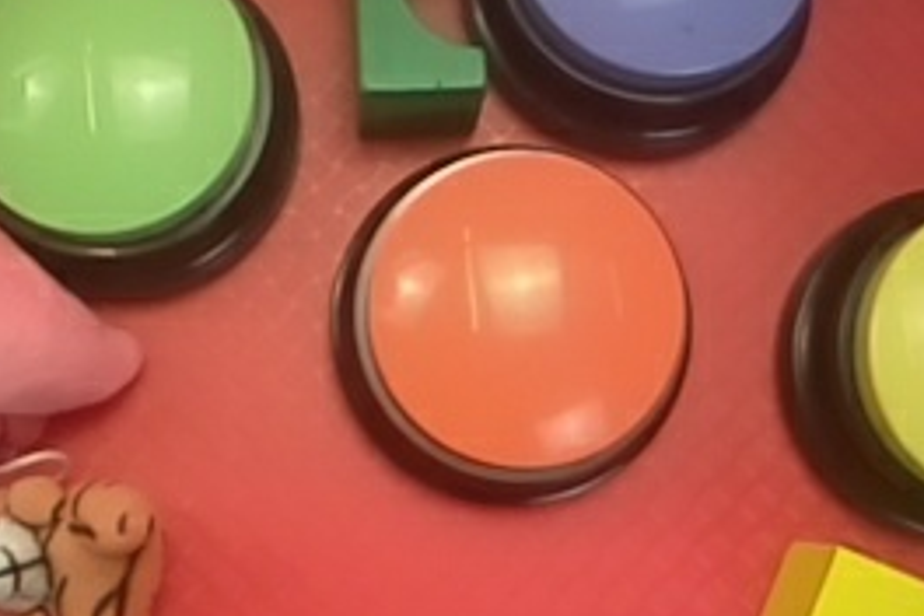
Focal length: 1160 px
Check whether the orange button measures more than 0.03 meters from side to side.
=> yes
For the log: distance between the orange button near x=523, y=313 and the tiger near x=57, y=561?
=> around 0.117 meters
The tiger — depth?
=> around 0.256 meters
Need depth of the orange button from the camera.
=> around 0.254 meters
